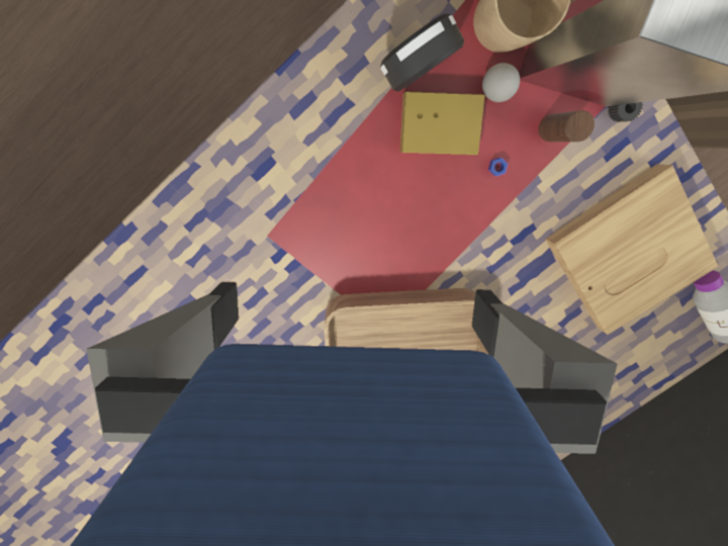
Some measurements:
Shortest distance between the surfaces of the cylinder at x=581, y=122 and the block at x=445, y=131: 3in
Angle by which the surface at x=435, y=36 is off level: 12 deg
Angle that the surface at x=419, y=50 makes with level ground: 14 deg
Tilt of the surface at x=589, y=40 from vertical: 0 deg
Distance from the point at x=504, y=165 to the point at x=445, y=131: 3in
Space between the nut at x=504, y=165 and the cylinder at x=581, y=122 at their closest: 2in
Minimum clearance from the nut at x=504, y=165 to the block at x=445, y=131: 1in
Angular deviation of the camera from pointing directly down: 18 deg
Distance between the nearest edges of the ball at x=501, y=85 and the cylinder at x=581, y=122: 2in
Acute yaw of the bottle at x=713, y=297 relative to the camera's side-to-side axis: 53 deg
